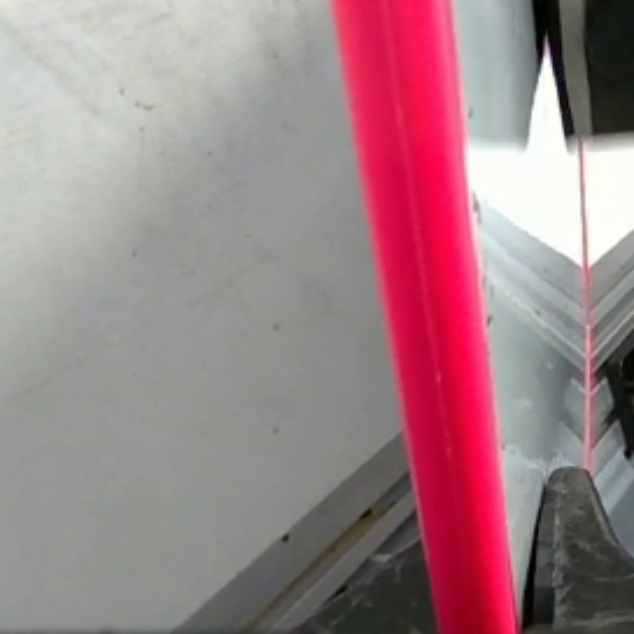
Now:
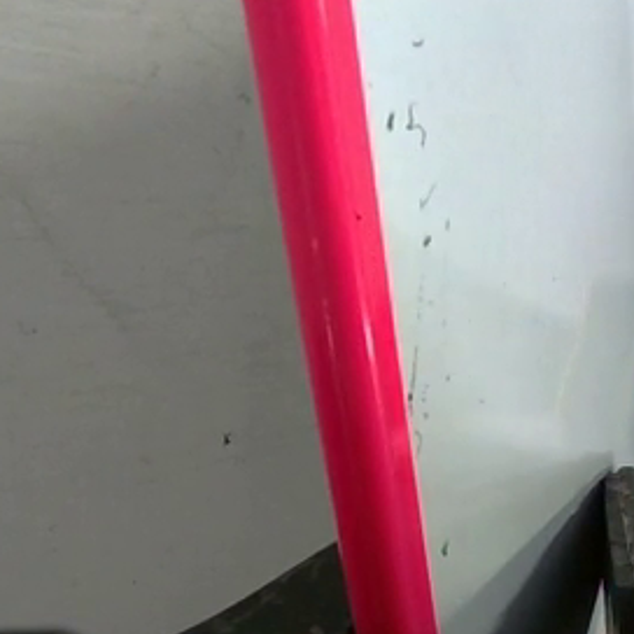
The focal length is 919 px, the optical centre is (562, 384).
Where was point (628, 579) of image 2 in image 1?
on the gripper
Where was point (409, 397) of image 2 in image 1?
moved
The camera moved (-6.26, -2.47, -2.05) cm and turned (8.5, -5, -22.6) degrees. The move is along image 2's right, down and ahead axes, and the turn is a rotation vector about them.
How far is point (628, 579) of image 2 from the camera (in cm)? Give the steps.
In image 1: it moves with the camera, so can't triangulate
Depth by eye ≈ 9.6 cm
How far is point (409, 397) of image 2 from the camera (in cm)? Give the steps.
In image 1: it moved, so can't triangulate
Depth by eye ≈ 8.5 cm
